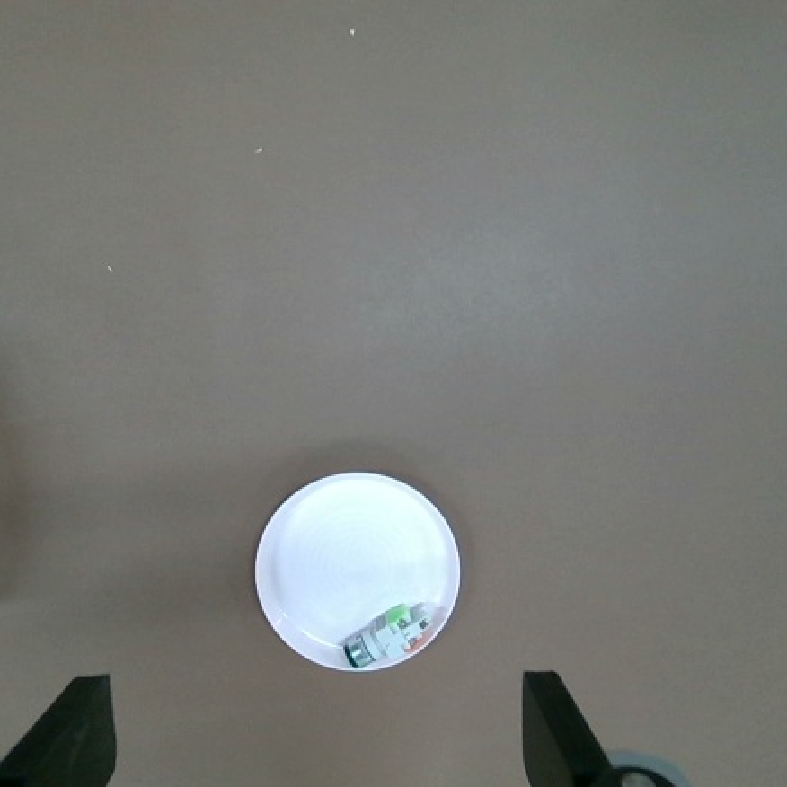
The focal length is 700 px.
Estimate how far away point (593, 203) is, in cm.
60.9
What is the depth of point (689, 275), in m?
0.616
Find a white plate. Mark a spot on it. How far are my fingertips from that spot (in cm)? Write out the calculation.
Where the fingertips would meet: pixel (317, 687), depth ~ 16.4 cm
White plate: pixel (324, 557), depth ~ 63.7 cm
Ahead = object depth - fingertip depth = 63.7 - 16.4 = 47.3 cm
Right of the fingertips ~ -2.5 cm
Down from the fingertips ~ 5.3 cm
Straight-line distance = sqrt(ahead**2 + right**2 + down**2) = sqrt(47.3**2 + (-2.5)**2 + 5.3**2) = 47.7 cm
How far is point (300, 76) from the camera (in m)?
0.596
